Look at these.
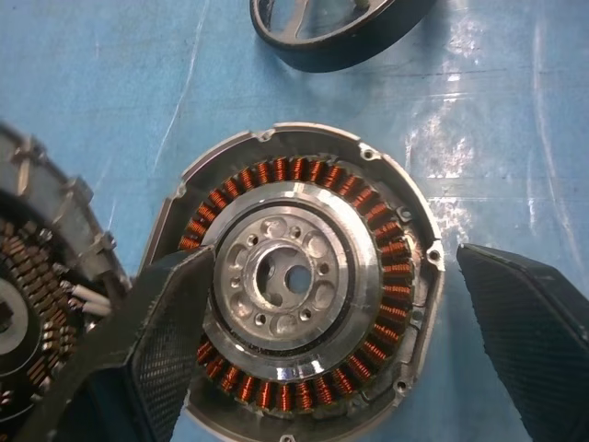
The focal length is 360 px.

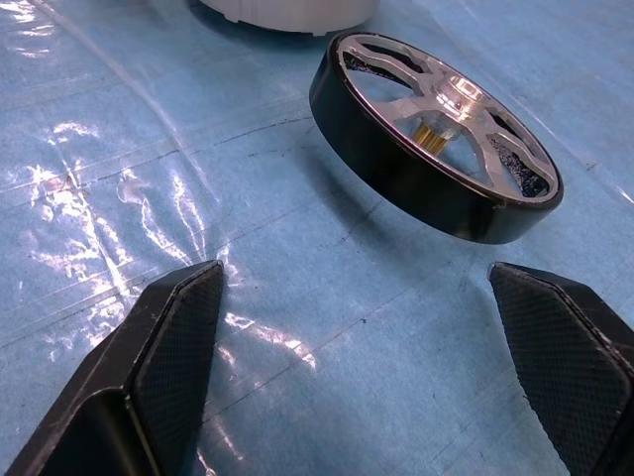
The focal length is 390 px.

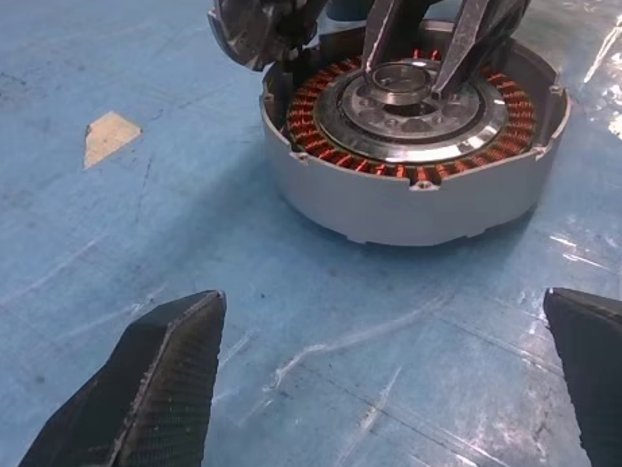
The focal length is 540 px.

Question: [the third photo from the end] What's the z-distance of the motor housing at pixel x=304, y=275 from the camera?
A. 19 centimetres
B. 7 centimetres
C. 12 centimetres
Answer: C. 12 centimetres

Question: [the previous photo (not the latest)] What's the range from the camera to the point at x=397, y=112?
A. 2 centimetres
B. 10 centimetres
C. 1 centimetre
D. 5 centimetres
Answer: B. 10 centimetres

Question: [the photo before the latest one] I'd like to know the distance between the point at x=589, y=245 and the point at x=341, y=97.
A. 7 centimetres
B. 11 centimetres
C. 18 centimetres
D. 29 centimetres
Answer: B. 11 centimetres

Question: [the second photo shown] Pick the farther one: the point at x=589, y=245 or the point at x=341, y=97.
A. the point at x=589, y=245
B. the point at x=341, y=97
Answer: A. the point at x=589, y=245

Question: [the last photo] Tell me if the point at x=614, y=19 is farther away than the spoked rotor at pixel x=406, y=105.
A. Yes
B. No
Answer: A. Yes

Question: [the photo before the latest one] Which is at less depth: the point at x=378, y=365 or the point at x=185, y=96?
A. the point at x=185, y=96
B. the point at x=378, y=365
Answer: B. the point at x=378, y=365

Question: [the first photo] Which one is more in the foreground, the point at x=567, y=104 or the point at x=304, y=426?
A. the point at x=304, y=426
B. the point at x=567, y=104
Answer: A. the point at x=304, y=426

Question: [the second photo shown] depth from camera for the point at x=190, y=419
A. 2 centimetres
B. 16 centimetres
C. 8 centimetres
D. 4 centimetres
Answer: C. 8 centimetres

